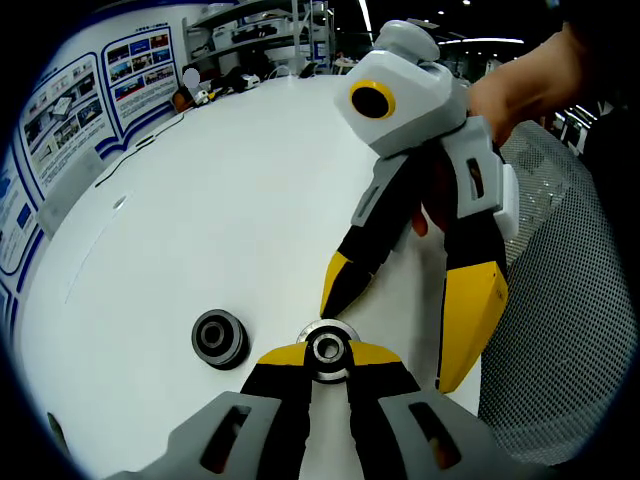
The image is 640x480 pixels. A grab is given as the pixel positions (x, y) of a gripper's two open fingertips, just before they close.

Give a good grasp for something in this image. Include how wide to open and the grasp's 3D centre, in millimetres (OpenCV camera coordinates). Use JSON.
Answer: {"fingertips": [[206, 378], [240, 306]], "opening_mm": 66, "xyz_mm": [-76, 72, 133]}

